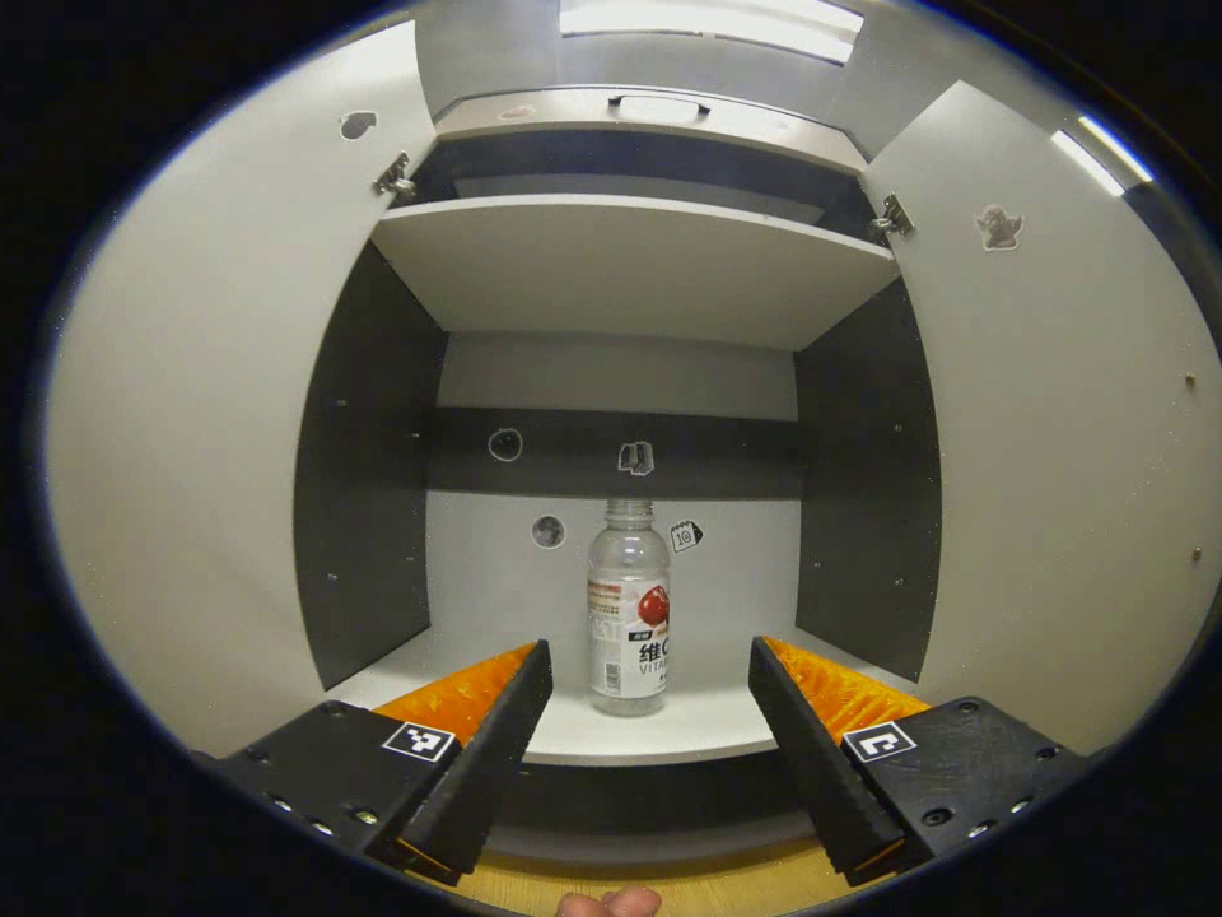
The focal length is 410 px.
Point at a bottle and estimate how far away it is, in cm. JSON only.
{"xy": [629, 610], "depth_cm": 25.8}
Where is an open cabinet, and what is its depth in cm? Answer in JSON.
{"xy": [632, 268], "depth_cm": 33.7}
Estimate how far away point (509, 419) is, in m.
0.462
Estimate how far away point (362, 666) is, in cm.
24.2
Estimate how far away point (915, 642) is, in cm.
25.8
